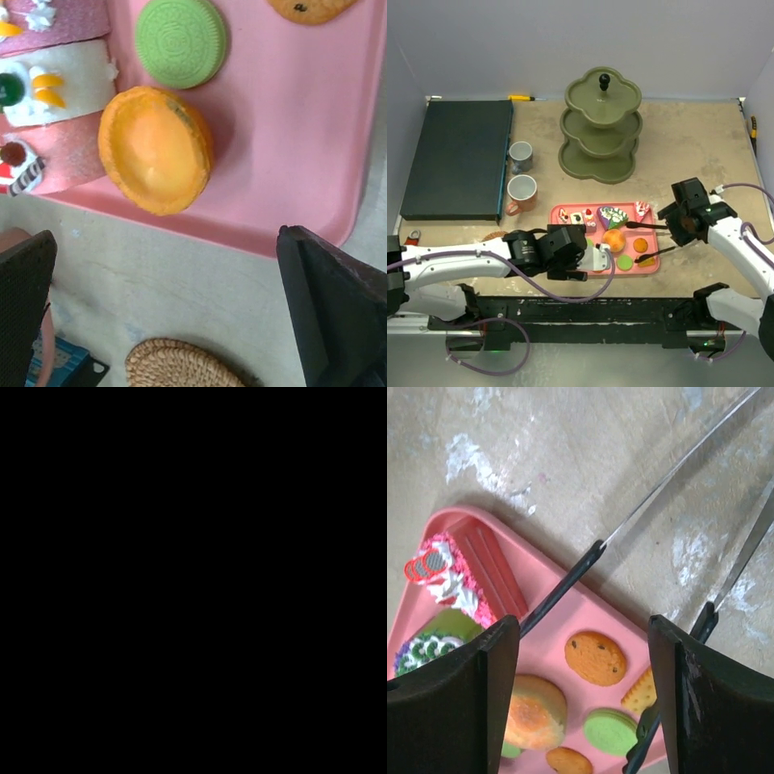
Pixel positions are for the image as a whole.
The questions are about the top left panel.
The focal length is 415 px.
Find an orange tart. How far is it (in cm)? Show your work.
Location: (156, 150)
Edge pixels: (106, 107), (204, 189)
Apparent size = sqrt((204 - 106)^2 + (189 - 107)^2) = 128 px
Physical size: about 6.1 cm
Distance from the camera = focal length * physical size / apparent size = 415 * 6.1 / 128 = 19.8 cm
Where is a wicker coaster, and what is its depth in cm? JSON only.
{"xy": [185, 368], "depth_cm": 26.7}
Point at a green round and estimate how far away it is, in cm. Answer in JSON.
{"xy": [181, 40], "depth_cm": 18.8}
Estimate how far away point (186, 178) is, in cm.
19.5
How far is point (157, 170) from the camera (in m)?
0.205
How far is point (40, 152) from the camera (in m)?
0.201
